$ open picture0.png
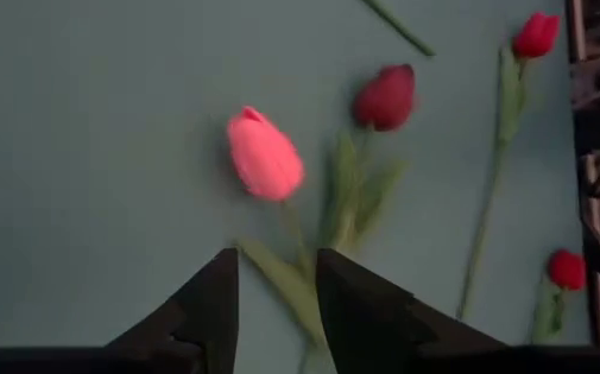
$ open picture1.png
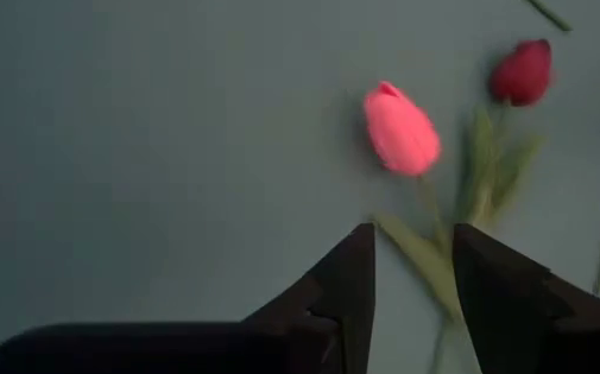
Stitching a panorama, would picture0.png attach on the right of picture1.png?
Yes
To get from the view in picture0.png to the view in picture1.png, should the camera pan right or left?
Left
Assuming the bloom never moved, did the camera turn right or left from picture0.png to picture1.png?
Left
